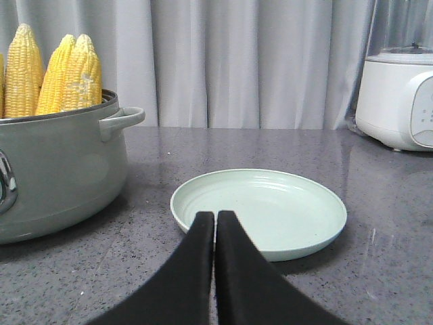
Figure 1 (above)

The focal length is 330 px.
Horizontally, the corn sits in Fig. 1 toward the left.
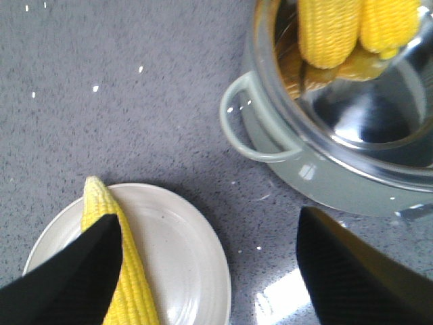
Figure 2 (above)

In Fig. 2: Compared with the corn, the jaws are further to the left in the image.
